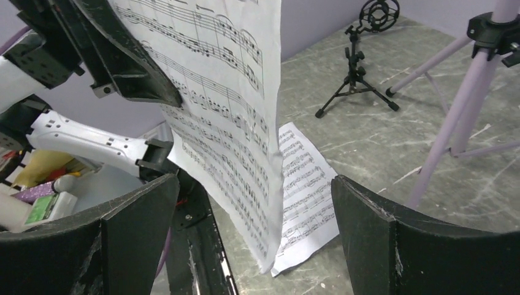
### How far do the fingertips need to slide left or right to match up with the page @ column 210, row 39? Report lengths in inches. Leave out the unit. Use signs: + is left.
+0.9

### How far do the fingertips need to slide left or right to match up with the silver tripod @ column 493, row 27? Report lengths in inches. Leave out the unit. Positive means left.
-9.2

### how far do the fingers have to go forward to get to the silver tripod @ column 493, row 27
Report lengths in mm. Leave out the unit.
180

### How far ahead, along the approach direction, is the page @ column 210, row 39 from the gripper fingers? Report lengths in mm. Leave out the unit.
53

